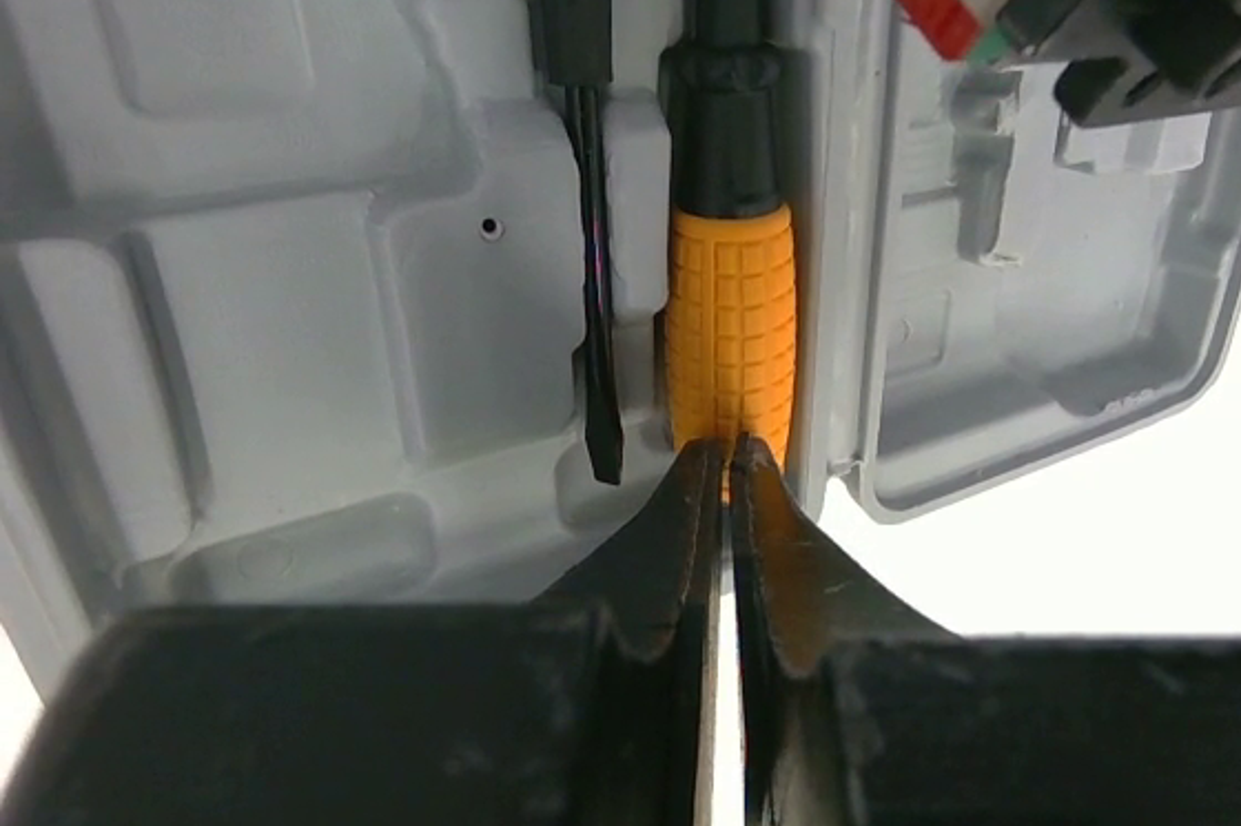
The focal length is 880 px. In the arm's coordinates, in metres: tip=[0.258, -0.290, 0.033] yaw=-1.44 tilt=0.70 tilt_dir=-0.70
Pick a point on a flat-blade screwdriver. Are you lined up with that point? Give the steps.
Flat-blade screwdriver: pixel (592, 326)
Where the gripper would land, going straight down: (692, 426)
Gap right in the image ≈ -0.016 m
Gap up in the image ≈ 0.022 m
Image right, in the arm's axes = (cos(yaw), sin(yaw)) = (cos(-1.44), sin(-1.44)) = (0.130, -0.991)
Image up, in the arm's axes = (-sin(yaw), cos(yaw)) = (0.991, 0.130)
Move = gap right × image right + gap up × image up = -0.016 × (0.130, -0.991) + 0.022 × (0.991, 0.130) = (0.020, 0.019) m
Target = tip + move = (0.258, -0.290) + (0.020, 0.019) = (0.278, -0.271) m
Distance to move = √(0.020² + 0.019²) = 0.028 m
Lined up (within 0.02 m)? 0.028 ≥ 0.02, so no
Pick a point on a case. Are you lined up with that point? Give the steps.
Case: pixel (267, 260)
Where the gripper would land, going straight down: (692, 426)
Gap right in the image ≈ -0.061 m
Gap up in the image ≈ 0.039 m
Image right, in the arm's axes = (cos(yaw), sin(yaw)) = (cos(-1.44), sin(-1.44)) = (0.130, -0.991)
Image up, in the arm's axes = (-sin(yaw), cos(yaw)) = (0.991, 0.130)
Move = gap right × image right + gap up × image up = -0.061 × (0.130, -0.991) + 0.039 × (0.991, 0.130) = (0.031, 0.066) m
Target = tip + move = (0.258, -0.290) + (0.031, 0.066) = (0.289, -0.224) m
Distance to move = √(0.031² + 0.066²) = 0.073 m
Lined up (within 0.02 m)? 0.073 ≥ 0.02, so no
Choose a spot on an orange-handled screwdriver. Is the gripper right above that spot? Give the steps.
Orange-handled screwdriver: pixel (727, 315)
Where the gripper would land, going straight down: (692, 426)
Gap right in the image ≈ 0.006 m
Gap up in the image ≈ 0.021 m
Image right, in the arm's axes = (cos(yaw), sin(yaw)) = (cos(-1.44), sin(-1.44)) = (0.130, -0.991)
Image up, in the arm's axes = (-sin(yaw), cos(yaw)) = (0.991, 0.130)
Move = gap right × image right + gap up × image up = 0.006 × (0.130, -0.991) + 0.021 × (0.991, 0.130) = (0.022, -0.003) m
Target = tip + move = (0.258, -0.290) + (0.022, -0.003) = (0.280, -0.293) m
Distance to move = √(0.022² + (-0.003)²) = 0.022 m
Lined up (within 0.02 m)? 0.022 ≥ 0.02, so no
